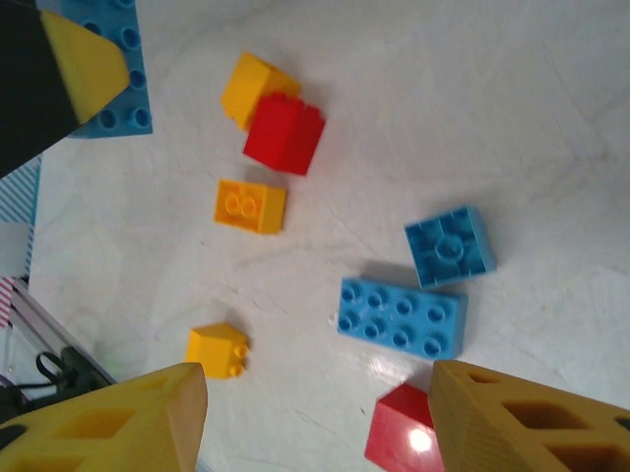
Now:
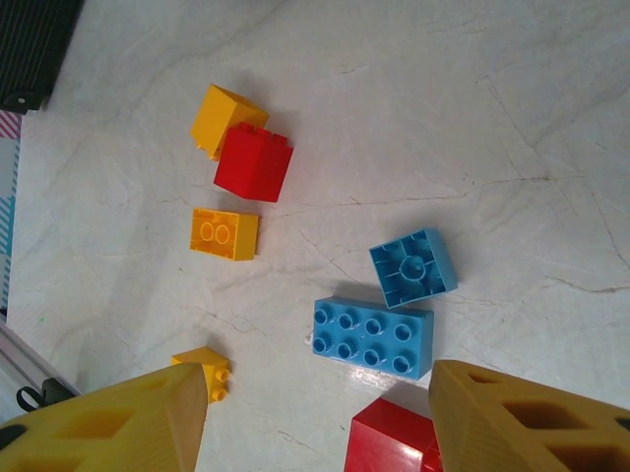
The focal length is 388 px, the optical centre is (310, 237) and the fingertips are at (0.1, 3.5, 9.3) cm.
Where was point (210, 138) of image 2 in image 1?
[240, 107]
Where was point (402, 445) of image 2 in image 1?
[428, 430]
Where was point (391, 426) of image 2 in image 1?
[416, 410]
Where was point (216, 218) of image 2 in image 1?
[242, 191]
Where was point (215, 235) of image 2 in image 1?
[240, 208]
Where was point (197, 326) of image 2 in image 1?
[216, 301]
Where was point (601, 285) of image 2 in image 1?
out of view
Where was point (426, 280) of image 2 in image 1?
[463, 262]
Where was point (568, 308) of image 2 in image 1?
[619, 298]
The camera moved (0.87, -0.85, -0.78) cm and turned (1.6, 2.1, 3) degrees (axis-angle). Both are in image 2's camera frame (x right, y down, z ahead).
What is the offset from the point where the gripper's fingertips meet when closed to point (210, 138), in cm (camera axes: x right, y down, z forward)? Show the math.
Same point in image 1: (240, 107)
Lens distortion: small
Corrected for the turn = (240, 107) rotated by (-1.6, -2.1, -3) degrees = (219, 122)
Disparity in y = 122 - 138 = -16 px
Pixels from centre = 122 - 237 = -115 px
Depth = (focal length · move down - pixels from centre · move ahead) / disparity = (388 · (-0.85) - (-115) · (-0.78)) / (-16) = (-329.8 - 89.7) / (-16) = -419.5 / (-16) = 26.2 cm
Right of the camera = (x - centre x) · depth / focal length = (210 - 310) · 26.2 / 388 = -6.8 cm
Down from the camera = (y - centre y) · depth / focal length = (138 - 237) · 26.2 / 388 = -6.7 cm
From the fingertips = (right, down, depth) - fingertips = (-6.8, -6.7, 26.2) - (0.1, 3.5, 9.3) = (-6.9, -10.2, 16.9) cm
Between the fingers? no
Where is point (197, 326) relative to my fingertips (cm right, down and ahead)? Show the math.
Same point in image 1: (216, 301)
Lens distortion: small
Corrected for the turn = (216, 301) rotated by (-1.6, -2.1, -3) degrees = (204, 318)
Disparity in y = 318 - 326 = -8 px, too small to triangulate
Depth ≈ 31.2 cm
Right of the camera = (x - centre x) · depth / focal length = (197 - 310) · 31.2 / 388 = -9.1 cm
Down from the camera = (y - centre y) · depth / focal length = (326 - 237) · 31.2 / 388 = 7.2 cm
From the fingertips = (right, down, depth) - fingertips = (-9.1, 7.2, 31.2) - (0.1, 3.5, 9.3) = (-9.2, 3.7, 21.9) cm
Between the fingers? no
